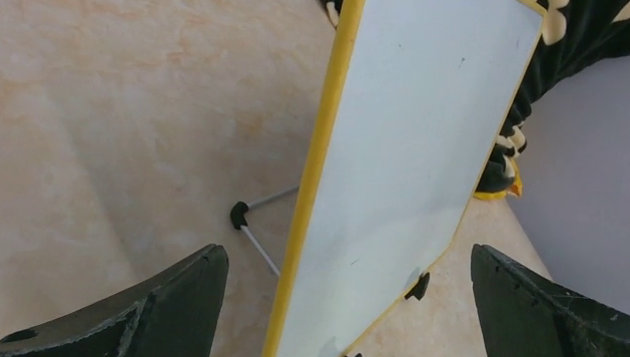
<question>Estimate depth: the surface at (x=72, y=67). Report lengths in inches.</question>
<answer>13.5in</answer>
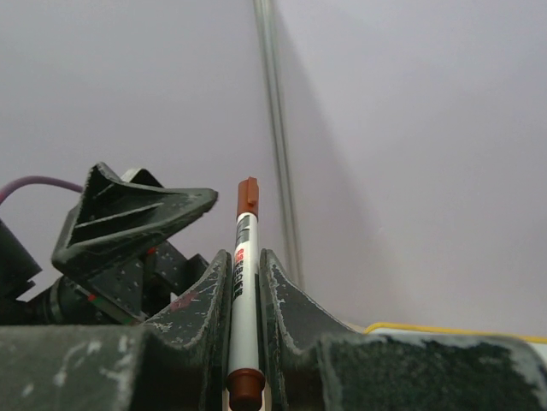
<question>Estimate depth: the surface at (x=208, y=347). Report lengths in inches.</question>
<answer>2.4in</answer>
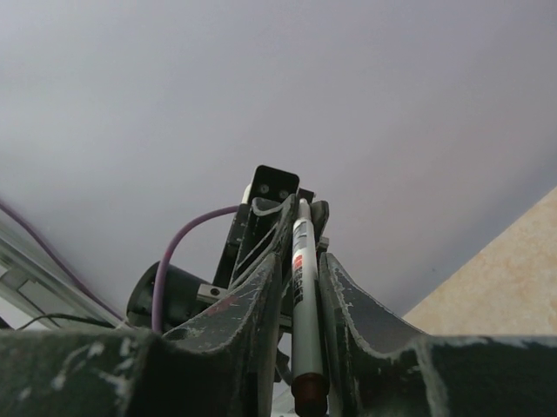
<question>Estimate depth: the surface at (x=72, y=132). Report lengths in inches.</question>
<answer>25.1in</answer>
